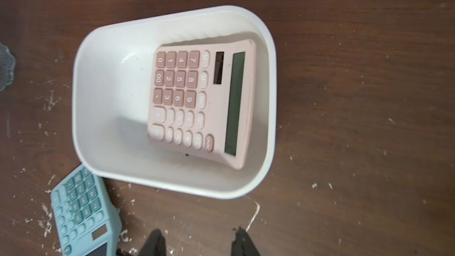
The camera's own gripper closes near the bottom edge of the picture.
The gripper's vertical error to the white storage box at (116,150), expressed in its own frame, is 96 millimeters down.
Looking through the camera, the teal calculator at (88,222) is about 344 millimeters away.
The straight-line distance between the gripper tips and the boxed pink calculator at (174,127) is 192 millimeters.
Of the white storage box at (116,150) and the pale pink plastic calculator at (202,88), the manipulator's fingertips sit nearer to the pale pink plastic calculator.
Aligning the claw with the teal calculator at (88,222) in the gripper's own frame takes 160 millimeters left and 202 millimeters down.
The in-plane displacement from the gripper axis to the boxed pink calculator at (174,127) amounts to 28 millimeters left and 55 millimeters down.
